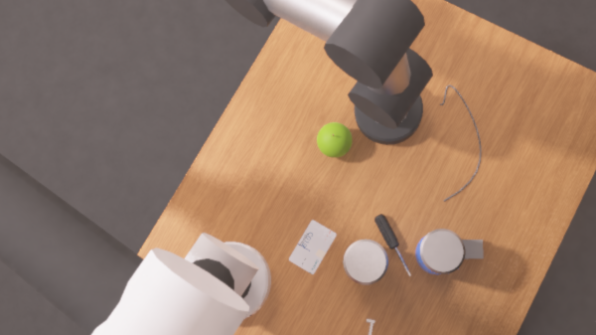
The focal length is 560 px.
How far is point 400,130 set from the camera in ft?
3.333

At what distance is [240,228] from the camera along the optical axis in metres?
1.057

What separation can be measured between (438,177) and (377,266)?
23.1cm

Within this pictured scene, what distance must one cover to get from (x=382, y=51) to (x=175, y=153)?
127.5 cm

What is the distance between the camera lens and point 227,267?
84.7 centimetres

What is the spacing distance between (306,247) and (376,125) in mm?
259

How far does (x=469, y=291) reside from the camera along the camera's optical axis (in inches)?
38.47

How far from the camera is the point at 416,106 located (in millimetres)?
1020

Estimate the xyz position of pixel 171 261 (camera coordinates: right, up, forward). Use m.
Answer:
(-0.115, -0.086, 0.523)

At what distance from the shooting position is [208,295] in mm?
483

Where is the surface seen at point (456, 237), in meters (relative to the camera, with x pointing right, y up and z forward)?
(0.259, -0.114, 0.892)

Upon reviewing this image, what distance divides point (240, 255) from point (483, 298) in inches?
17.15

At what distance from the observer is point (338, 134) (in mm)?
1005

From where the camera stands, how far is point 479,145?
40.27 inches

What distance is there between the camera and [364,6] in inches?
28.96

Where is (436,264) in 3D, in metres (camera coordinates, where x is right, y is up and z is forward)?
(0.225, -0.158, 0.888)
